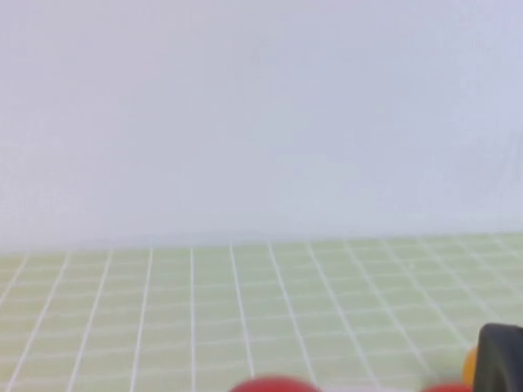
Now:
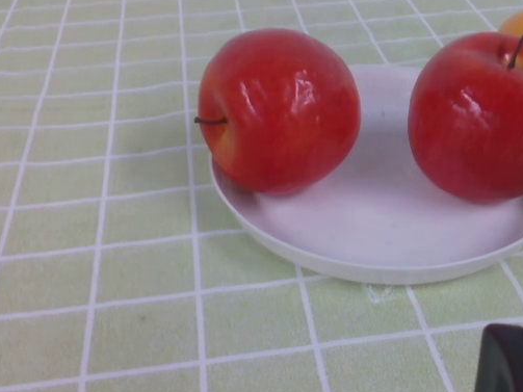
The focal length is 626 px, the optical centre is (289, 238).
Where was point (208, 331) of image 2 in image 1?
out of view
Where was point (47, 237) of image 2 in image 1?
out of view
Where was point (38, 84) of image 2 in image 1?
out of view
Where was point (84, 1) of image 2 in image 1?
[109, 307]
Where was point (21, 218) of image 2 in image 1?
out of view
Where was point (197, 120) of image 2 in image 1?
out of view
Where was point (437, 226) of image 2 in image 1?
out of view
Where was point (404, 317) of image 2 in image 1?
out of view
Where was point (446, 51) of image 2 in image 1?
out of view
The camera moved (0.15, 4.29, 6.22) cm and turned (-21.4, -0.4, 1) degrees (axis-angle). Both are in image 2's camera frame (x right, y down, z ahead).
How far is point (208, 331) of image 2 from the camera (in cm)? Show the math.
Match in image 1: out of view, so can't triangulate
Depth ≈ 27.3 cm
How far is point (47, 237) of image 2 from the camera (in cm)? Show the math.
Match in image 1: out of view, so can't triangulate
Depth ≈ 32.1 cm
